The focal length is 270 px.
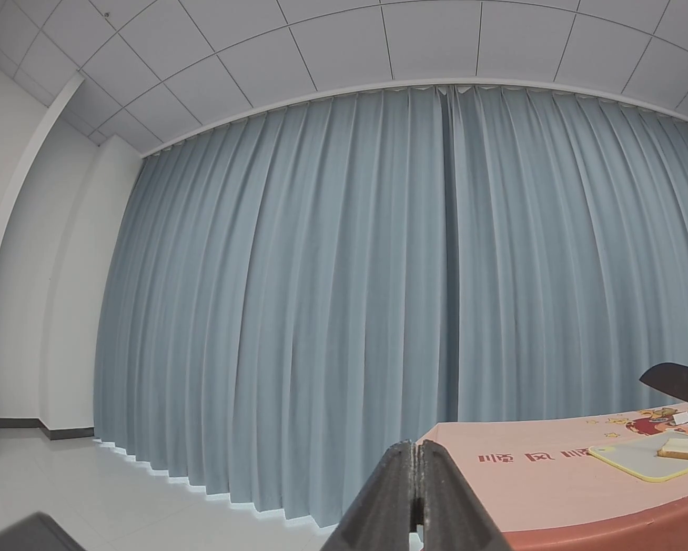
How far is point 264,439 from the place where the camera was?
139.1cm

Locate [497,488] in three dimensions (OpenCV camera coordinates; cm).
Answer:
(20.1, 29.7, 26.9)

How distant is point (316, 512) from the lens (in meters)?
1.193

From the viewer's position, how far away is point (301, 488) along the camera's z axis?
1283mm

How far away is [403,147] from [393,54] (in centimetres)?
73.9

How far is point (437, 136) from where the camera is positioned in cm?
160.5

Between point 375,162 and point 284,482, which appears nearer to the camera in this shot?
point 284,482

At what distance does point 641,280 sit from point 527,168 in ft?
3.136

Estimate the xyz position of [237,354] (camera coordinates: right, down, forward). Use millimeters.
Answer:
(-649, 457, 1585)

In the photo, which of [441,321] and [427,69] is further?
[427,69]

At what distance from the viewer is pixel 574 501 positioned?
0.184m

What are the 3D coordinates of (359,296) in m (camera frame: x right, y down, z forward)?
(0.080, 0.107, 1.440)

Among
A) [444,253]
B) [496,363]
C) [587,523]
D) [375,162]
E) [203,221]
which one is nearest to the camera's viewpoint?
[587,523]

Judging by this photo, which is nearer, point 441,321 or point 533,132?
point 441,321

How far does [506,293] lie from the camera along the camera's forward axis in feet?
3.907

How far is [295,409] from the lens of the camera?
1.387 m

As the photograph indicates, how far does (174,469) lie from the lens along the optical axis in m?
1.530

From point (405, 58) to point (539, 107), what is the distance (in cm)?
101.5

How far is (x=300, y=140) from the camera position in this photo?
6.434 ft

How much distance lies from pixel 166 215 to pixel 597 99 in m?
3.608

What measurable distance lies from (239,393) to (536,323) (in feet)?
5.528

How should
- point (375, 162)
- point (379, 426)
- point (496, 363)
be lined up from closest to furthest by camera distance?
point (496, 363) < point (379, 426) < point (375, 162)

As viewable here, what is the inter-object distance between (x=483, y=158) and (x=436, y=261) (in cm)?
74.7
